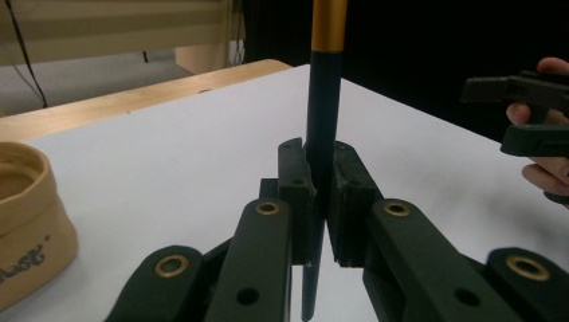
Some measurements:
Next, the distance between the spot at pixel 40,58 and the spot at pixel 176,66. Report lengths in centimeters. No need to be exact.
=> 110 centimeters
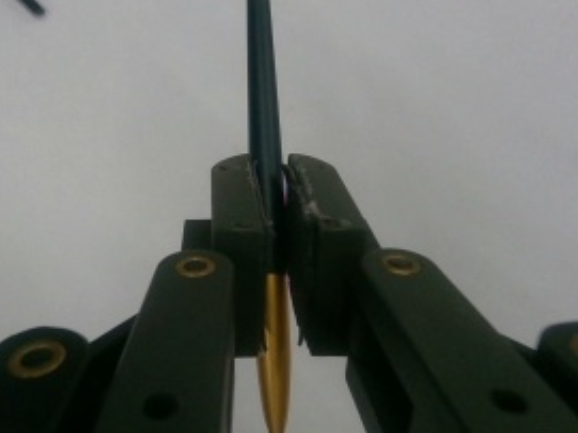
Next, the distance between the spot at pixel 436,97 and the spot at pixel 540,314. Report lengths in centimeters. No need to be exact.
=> 10 centimeters
